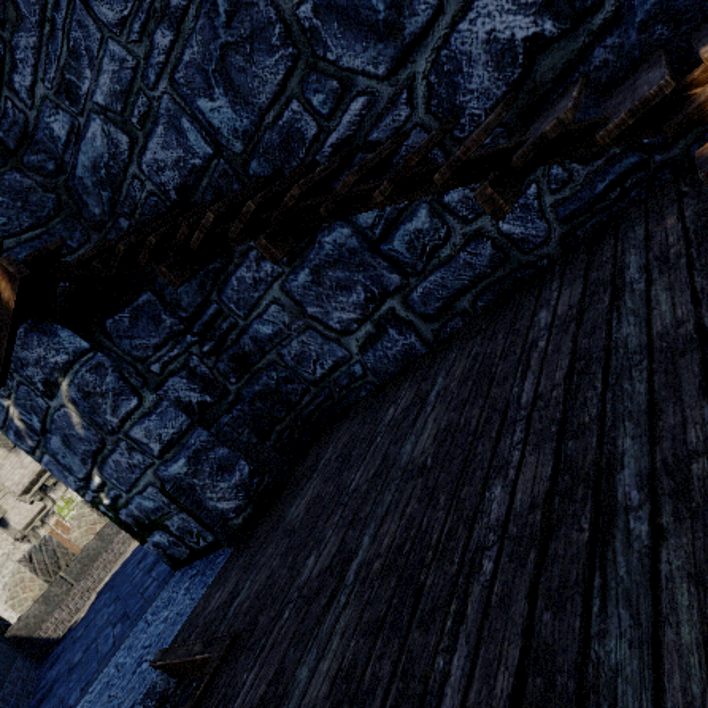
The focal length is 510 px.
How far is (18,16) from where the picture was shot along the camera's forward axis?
14.8 ft

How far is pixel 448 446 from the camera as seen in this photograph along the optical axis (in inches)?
112

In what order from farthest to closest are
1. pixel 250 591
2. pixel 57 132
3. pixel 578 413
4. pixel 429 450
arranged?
pixel 57 132
pixel 250 591
pixel 429 450
pixel 578 413

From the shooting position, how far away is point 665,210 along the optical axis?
9.86 ft

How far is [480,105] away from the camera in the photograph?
352 cm

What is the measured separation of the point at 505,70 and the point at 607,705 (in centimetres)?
343

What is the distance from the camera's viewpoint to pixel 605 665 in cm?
120

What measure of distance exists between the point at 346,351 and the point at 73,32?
3.58 m

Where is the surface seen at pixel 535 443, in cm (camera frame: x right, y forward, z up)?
(78, 219, -40)

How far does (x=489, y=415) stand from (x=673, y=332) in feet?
3.18

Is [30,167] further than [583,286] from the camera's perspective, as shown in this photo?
Yes

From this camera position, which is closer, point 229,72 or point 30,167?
point 229,72

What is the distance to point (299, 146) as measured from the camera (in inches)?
164

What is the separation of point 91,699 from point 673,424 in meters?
5.79

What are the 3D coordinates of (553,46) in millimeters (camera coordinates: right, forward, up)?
(1182, 3201, 1809)

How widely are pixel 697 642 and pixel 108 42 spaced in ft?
17.4

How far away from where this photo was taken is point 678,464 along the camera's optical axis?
1518mm

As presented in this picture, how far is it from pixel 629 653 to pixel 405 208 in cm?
347

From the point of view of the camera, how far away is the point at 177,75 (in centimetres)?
425

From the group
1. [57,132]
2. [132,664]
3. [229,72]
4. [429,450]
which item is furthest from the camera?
[57,132]

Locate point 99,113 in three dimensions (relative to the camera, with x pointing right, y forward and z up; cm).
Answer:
(-233, 475, 217)

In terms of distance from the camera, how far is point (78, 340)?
4627 millimetres

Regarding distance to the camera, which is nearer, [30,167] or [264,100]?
[264,100]
